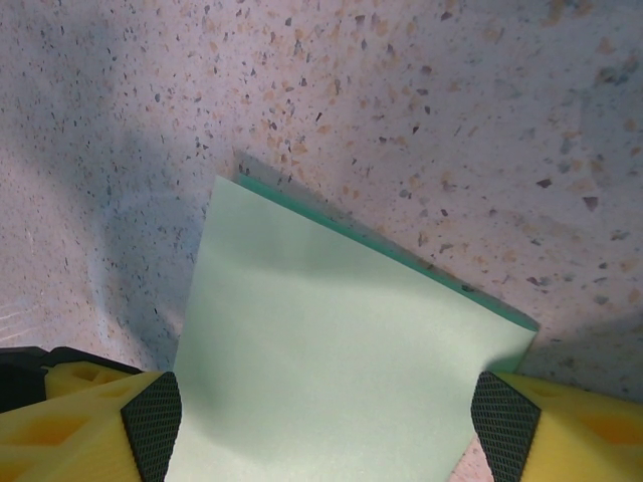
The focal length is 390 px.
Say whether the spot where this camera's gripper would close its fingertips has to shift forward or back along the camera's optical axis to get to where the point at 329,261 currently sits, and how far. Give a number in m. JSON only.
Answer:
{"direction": "forward", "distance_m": 0.018}

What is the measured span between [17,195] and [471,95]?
0.305 meters

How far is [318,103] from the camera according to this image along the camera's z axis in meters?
0.103

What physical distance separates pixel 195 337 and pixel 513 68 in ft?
0.481

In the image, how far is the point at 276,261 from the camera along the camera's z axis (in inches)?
4.88

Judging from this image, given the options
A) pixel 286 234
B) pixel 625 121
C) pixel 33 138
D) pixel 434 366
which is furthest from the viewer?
pixel 33 138

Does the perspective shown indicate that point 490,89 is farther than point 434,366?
No

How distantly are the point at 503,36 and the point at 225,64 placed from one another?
80 mm

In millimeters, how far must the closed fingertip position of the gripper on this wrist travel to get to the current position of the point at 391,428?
31

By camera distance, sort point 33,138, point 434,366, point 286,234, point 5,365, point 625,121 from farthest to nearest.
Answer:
point 33,138 → point 5,365 → point 286,234 → point 434,366 → point 625,121

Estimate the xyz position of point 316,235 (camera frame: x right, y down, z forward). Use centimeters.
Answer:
(-0.2, -0.3, 11.2)

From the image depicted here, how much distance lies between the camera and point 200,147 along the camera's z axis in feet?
0.446

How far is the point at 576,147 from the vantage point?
0.071 m

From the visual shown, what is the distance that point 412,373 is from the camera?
103 mm

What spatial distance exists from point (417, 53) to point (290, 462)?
13.6cm

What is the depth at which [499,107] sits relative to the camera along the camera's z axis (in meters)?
0.077

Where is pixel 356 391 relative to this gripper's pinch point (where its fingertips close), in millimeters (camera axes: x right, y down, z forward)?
(8, 8, 22)

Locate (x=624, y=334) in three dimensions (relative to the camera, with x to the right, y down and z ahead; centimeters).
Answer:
(5.7, 1.7, 7.3)

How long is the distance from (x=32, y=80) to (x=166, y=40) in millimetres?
127

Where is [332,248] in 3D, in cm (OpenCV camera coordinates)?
(0.3, 0.1, 11.0)

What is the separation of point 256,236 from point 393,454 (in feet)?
0.252

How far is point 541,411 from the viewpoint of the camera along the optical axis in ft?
0.224

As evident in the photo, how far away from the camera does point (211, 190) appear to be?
13.7cm

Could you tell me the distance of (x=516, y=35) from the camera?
0.073m

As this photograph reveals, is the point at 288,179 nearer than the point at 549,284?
No

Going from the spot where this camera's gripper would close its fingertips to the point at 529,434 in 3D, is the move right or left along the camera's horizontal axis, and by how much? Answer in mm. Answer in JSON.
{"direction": "right", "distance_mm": 36}

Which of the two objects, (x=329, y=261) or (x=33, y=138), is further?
(x=33, y=138)
